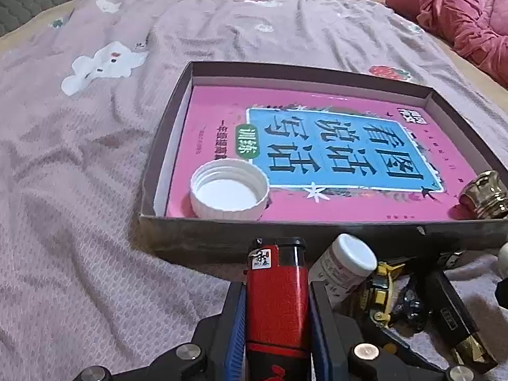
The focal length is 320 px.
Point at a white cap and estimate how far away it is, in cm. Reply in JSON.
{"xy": [226, 187], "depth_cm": 20.3}
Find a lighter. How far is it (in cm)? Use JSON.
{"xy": [277, 327], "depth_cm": 10.3}
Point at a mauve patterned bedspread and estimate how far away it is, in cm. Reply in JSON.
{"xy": [12, 276], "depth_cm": 14.4}
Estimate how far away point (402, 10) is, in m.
0.892
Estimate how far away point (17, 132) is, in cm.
22.8
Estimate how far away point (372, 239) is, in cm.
17.9
